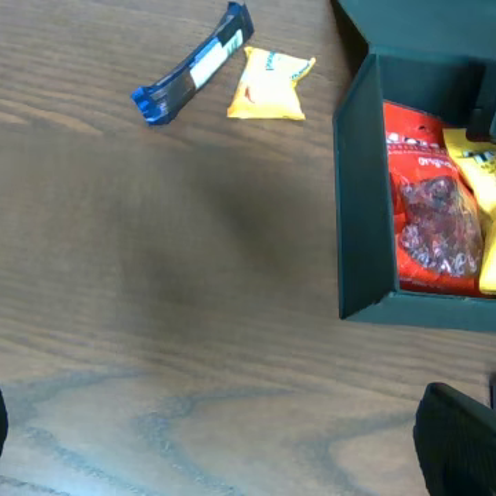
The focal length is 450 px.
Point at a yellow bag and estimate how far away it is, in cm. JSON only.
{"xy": [266, 101], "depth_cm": 36.4}
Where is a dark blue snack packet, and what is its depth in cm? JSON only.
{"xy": [159, 98], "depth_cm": 35.3}
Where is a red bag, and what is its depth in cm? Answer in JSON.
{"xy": [438, 234], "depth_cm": 31.5}
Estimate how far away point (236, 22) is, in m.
0.384
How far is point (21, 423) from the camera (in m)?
0.289
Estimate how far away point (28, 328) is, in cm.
30.9
